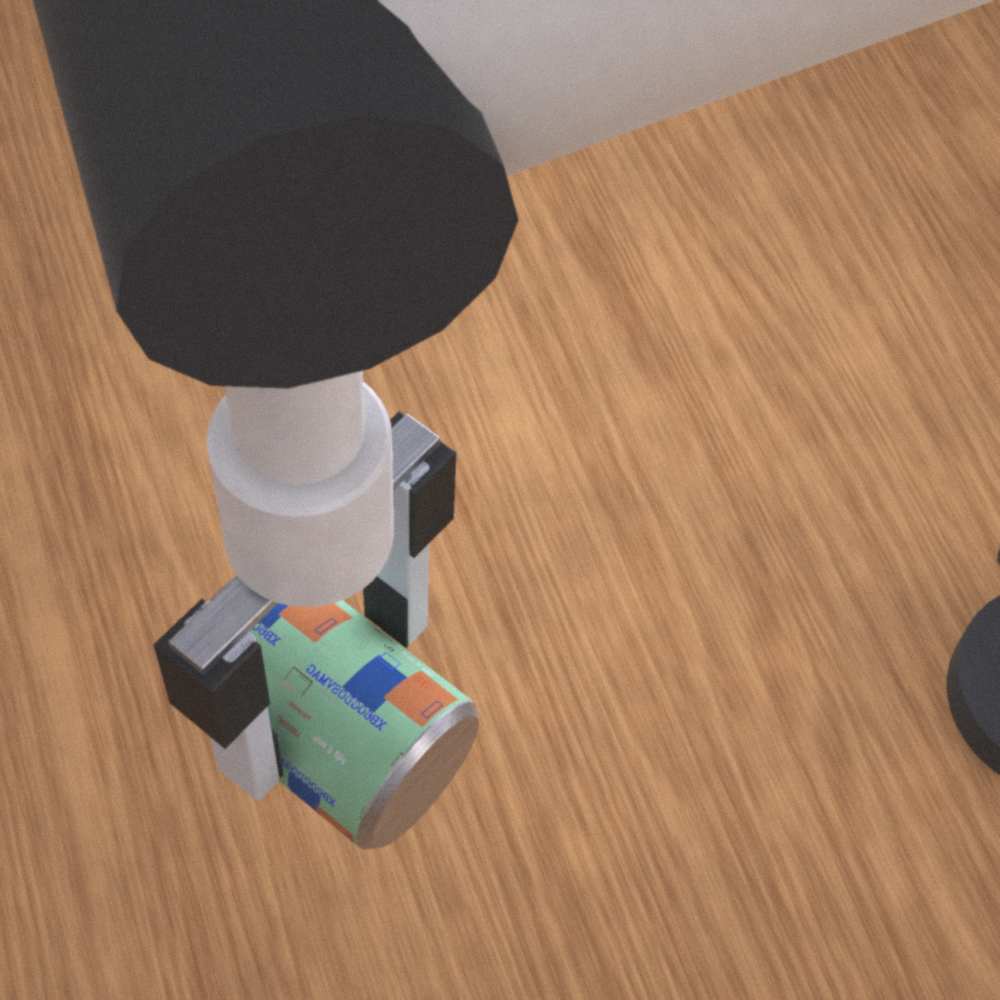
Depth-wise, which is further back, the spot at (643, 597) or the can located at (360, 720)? the spot at (643, 597)
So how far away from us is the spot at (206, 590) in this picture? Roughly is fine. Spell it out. one hundred eight centimetres
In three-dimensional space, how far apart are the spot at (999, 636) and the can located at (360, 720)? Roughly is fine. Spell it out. fifty centimetres
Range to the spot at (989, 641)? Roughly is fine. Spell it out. one hundred five centimetres
